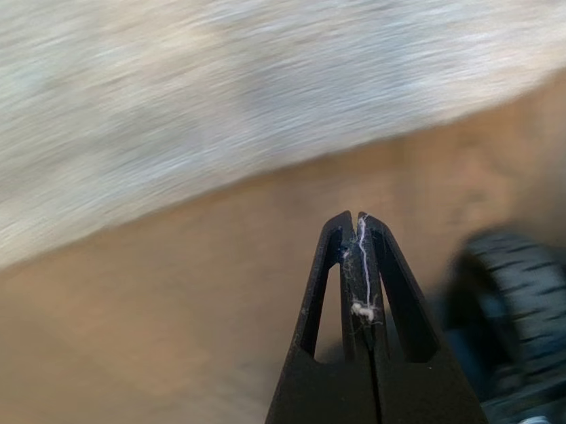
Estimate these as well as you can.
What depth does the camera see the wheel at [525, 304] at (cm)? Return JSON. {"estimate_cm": 38.4}
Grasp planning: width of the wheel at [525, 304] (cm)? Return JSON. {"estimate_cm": 8.5}
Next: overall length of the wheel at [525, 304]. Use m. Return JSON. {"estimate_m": 0.129}
